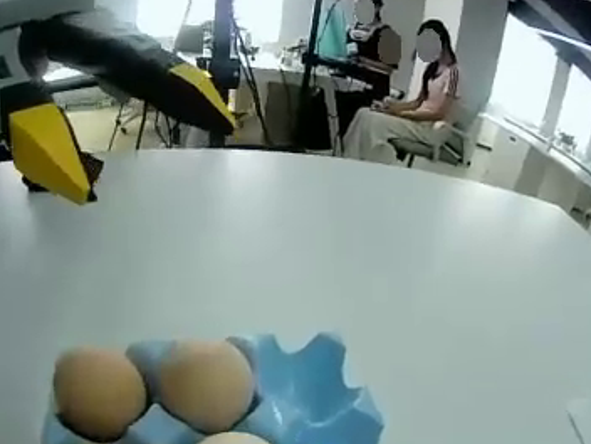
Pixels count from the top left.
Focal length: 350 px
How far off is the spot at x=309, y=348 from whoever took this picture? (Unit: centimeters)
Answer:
Around 17.8 centimeters.
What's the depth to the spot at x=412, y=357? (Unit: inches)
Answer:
Around 8.6 inches.
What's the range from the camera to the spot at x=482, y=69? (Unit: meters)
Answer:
Around 3.608 meters.
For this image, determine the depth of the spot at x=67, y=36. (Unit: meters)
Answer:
Around 0.150 meters.
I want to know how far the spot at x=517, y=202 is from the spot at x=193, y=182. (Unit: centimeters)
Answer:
Around 61.7 centimeters.
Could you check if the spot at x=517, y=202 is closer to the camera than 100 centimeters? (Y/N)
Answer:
Y.
